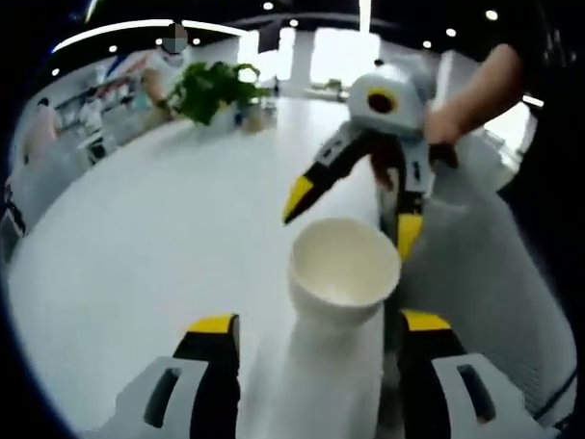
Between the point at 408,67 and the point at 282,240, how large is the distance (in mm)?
263

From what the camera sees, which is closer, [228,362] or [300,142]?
[228,362]

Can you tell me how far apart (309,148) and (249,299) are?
18.87 inches

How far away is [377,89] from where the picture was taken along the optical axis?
0.14 m

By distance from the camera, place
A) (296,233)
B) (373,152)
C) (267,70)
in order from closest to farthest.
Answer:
(373,152), (296,233), (267,70)

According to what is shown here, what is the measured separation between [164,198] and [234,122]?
499 mm

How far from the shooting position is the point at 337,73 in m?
3.92

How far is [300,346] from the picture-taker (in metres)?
0.18

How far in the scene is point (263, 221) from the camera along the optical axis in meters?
0.32

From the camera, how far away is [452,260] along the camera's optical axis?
0.18 meters

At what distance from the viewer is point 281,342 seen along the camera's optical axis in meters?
0.18

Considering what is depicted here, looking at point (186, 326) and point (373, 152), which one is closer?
point (186, 326)

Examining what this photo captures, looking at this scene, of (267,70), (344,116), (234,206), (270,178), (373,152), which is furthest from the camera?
(267,70)

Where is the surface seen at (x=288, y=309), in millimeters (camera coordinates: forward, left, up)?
(210, 6, -98)

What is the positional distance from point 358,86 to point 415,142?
8.0 cm

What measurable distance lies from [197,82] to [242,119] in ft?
0.83

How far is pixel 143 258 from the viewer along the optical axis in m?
0.25

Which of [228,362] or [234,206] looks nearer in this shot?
[228,362]

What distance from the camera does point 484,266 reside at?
13.6 cm

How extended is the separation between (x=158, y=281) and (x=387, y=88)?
0.33 metres

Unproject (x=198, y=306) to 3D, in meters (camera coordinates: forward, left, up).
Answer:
(0.204, 0.112, -0.098)

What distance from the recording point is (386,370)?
15.3cm

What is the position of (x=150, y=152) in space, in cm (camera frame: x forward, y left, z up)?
(60.6, 53.8, 25.3)
